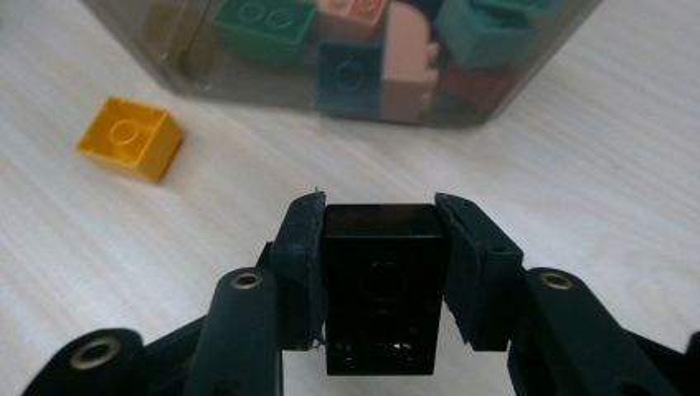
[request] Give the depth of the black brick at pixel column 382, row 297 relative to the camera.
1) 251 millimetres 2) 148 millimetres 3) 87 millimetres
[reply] 3
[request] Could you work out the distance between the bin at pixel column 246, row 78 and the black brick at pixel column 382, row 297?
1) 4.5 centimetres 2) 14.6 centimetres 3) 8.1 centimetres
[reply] 2
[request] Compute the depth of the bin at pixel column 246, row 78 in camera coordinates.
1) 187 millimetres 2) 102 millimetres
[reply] 1
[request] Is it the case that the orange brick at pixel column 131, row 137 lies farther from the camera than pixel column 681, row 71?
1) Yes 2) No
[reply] 2
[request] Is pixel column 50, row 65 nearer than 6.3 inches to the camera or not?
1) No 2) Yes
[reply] 1
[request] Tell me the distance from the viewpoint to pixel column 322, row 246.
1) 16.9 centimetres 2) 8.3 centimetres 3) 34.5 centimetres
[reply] 2
